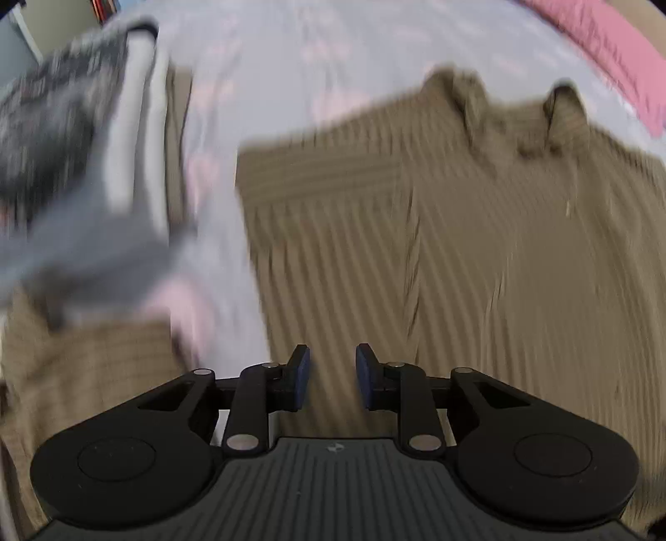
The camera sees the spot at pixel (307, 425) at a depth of 17.4cm.
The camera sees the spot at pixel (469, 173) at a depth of 25.0cm.
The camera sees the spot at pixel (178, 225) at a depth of 21.6cm.
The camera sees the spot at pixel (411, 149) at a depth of 25.5cm.
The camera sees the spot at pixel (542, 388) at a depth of 18.6cm.
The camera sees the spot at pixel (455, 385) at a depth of 9.0cm.
